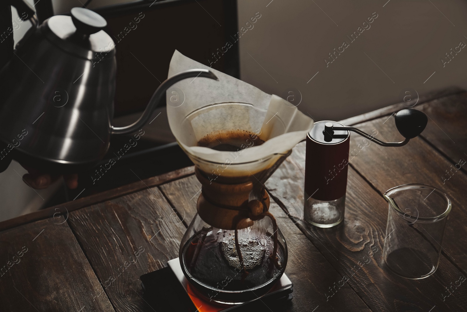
the glass beaker at <414, 229> length estimate: 12cm
the manual coffee grinder at <336, 163> real-world length: 19cm
the glass beaker at <414, 229> grasp width: 7cm
the glass carafe at <234, 233> grasp width: 11cm
